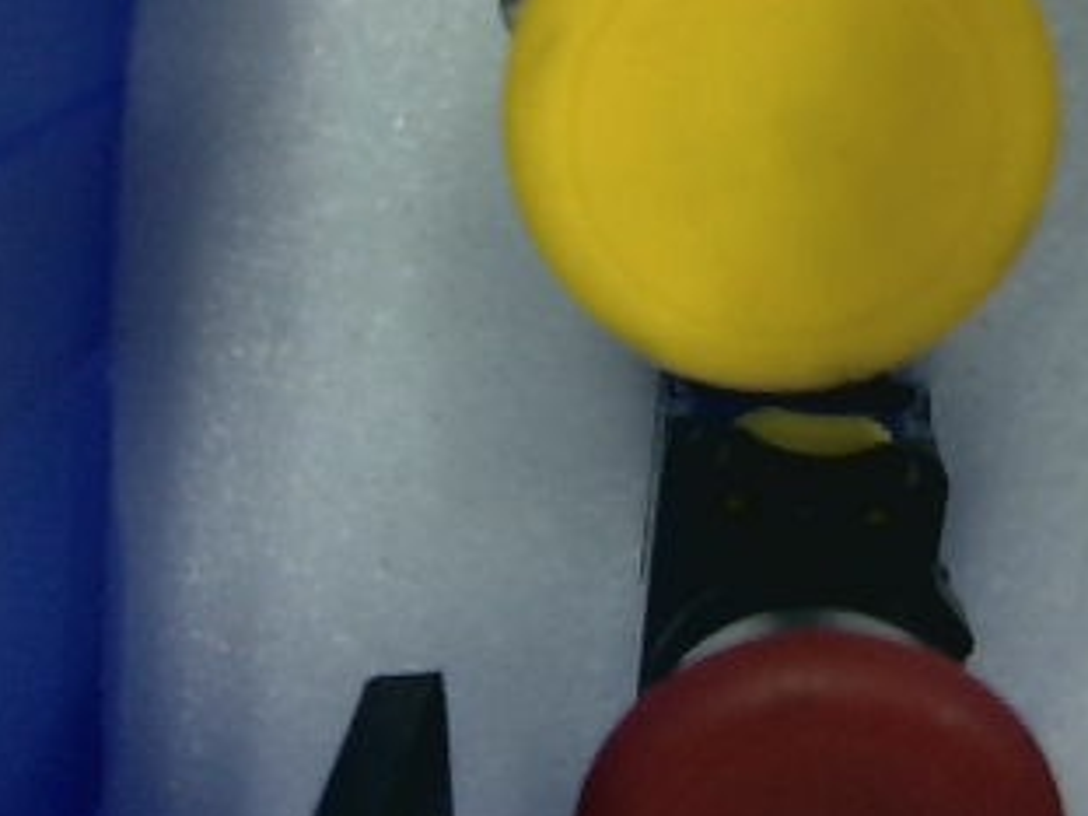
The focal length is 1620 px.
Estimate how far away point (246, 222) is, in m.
0.189
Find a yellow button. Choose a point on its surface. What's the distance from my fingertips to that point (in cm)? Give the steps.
Where the fingertips would meet: at (785, 753), depth: about 16.0 cm
Yellow button: at (785, 110), depth: about 10.8 cm
Ahead = object depth - fingertip depth = 10.8 - 16.0 = -5.2 cm
Right of the fingertips: about -0.4 cm
Down from the fingertips: about -6.1 cm
Straight-line distance = sqrt(ahead^2 + right^2 + down^2) = sqrt((-5.2)^2 + (-0.4)^2 + (-6.1)^2) = 8.0 cm
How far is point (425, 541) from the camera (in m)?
0.198
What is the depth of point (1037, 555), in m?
0.200
